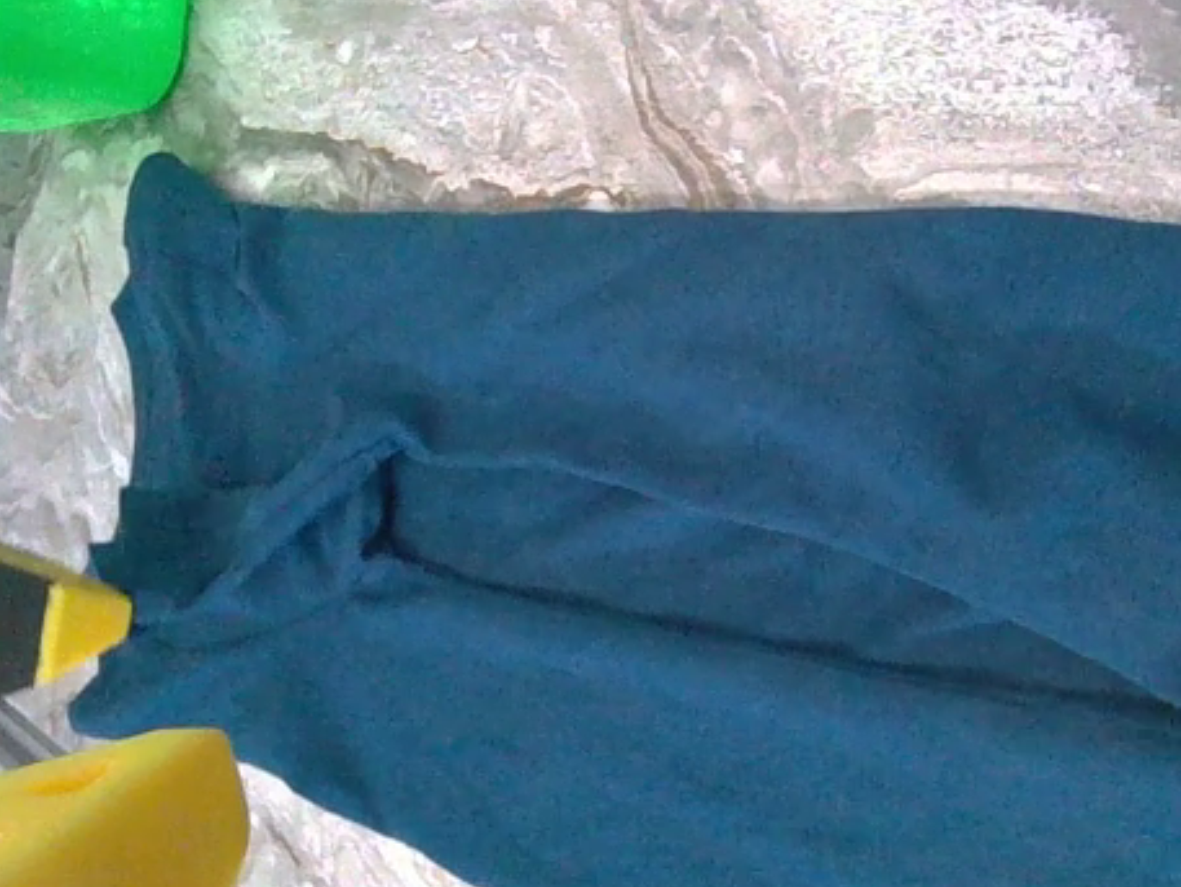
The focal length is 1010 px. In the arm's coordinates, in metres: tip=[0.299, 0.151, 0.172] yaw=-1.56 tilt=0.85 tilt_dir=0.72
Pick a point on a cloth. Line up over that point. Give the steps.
Cloth: at (804, 596)
Spot straight below the gripper: (1163, 643)
Gap right in the image ≈ -0.090 m
Gap up in the image ≈ 0.009 m
Image right, in the arm's axes = (cos(yaw), sin(yaw)) = (cos(-1.56), sin(-1.56)) = (0.011, -1.000)
Image up, in the arm's axes = (-sin(yaw), cos(yaw)) = (1.000, 0.011)
Move = gap right × image right + gap up × image up = -0.090 × (0.011, -1.000) + 0.009 × (1.000, 0.011) = (0.008, 0.090) m
Goal = tip + move = (0.299, 0.151) + (0.008, 0.090) = (0.307, 0.241) m
Length of the move = √(0.008² + 0.090²) = 0.090 m
Lined up before the move (within 0.02 m)? 0.090 ≥ 0.02, so no
